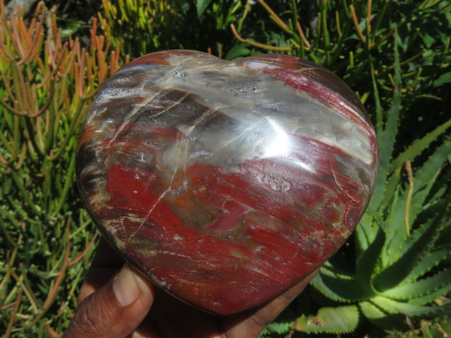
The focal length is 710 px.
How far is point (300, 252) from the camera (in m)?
0.487
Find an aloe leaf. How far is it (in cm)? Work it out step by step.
Position in the image: (388, 134)
Edge pixels: (376, 209), (397, 34)
Apparent span = √((397 - 376)² + (209 - 34)²) = 176 px
True span ≈ 18.0 cm
Distance = focal length · true span / apparent span = 710 · 18.0 / 176 = 72.6 cm
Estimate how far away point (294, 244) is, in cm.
48.5
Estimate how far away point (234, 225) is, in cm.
48.2
